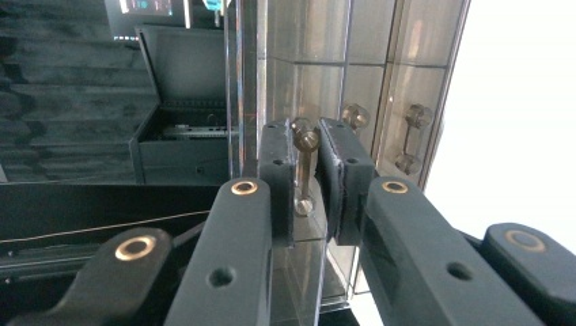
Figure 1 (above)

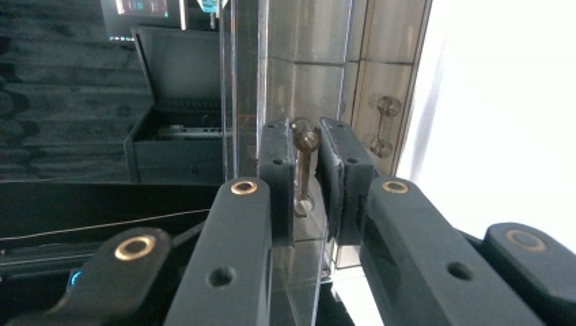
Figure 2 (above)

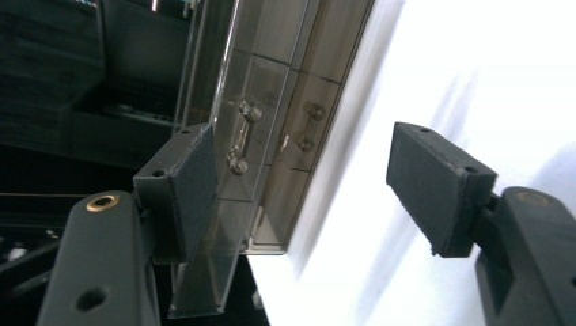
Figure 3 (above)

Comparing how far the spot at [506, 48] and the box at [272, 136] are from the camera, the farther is the box at [272, 136].
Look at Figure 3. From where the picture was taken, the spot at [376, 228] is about 7 in away.
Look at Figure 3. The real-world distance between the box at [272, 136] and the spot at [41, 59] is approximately 83 in.
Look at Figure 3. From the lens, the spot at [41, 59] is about 66 in away.
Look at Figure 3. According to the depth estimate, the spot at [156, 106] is 67 in from the camera.
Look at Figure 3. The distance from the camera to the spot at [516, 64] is 4 in.
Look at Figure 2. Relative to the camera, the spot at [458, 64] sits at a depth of 6 in.
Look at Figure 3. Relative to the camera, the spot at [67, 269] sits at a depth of 2 in.
